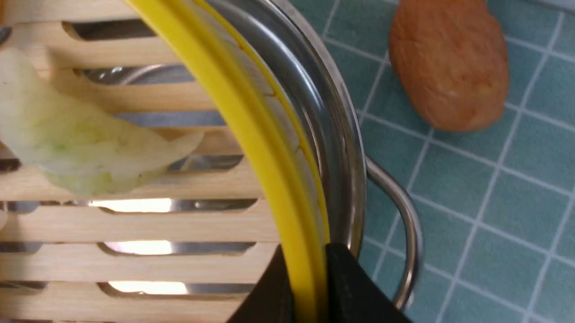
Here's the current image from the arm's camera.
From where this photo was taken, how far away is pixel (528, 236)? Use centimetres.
25.8 centimetres
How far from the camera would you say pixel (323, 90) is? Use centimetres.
21.7 centimetres
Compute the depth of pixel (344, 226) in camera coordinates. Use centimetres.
21.8 centimetres
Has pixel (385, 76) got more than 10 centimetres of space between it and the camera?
yep
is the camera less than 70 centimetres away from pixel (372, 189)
yep
